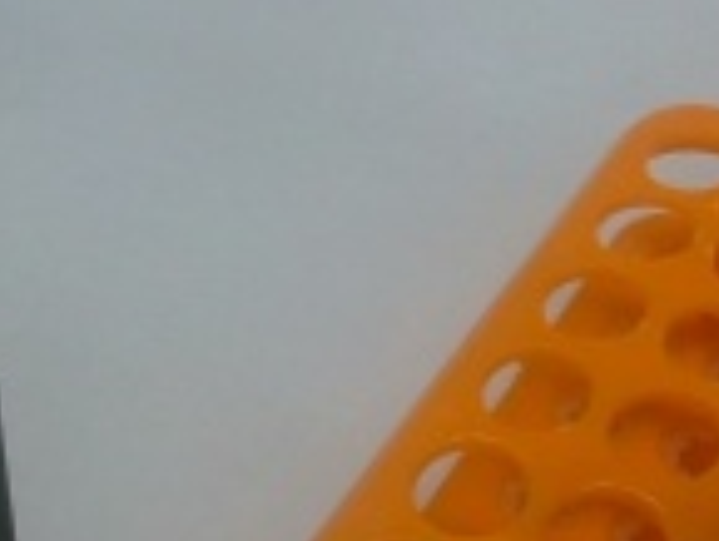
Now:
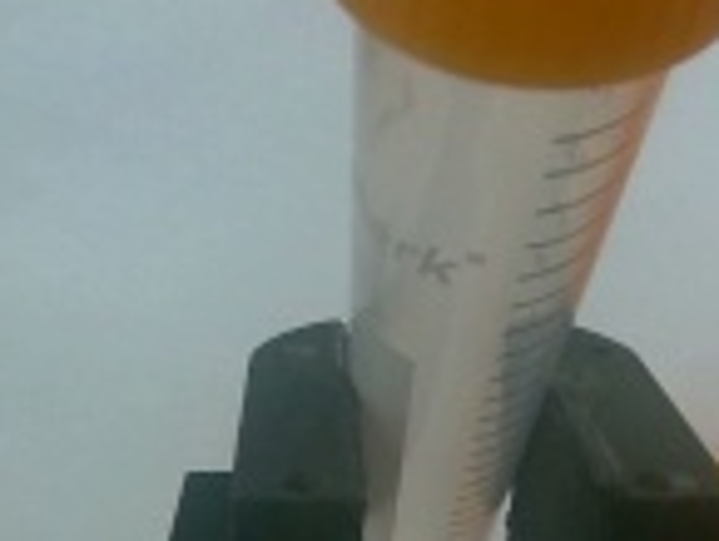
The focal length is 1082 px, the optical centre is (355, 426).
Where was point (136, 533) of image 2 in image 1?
out of view
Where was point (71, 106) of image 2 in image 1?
out of view
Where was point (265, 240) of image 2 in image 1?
[131, 178]
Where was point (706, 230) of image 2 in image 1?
[543, 151]
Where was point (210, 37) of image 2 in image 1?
out of view
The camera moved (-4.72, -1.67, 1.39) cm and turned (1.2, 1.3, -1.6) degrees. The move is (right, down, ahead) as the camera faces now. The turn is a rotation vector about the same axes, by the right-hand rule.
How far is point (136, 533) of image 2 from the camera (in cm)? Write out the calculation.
In image 1: out of view, so can't triangulate
Depth ≈ 24.6 cm
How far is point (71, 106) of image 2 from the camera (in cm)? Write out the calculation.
In image 1: out of view, so can't triangulate
Depth ≈ 37.4 cm
